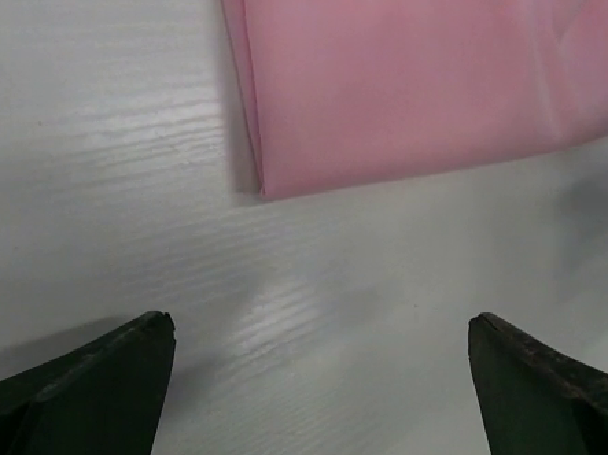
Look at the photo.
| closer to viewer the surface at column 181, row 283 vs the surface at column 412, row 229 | The surface at column 181, row 283 |
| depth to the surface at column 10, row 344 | 5.6 inches |
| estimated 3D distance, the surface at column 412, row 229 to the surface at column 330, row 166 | 1.9 inches |
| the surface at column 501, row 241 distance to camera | 9.6 inches |
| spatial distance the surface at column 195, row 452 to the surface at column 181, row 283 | 2.2 inches |
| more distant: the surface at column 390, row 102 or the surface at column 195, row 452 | The surface at column 390, row 102 |
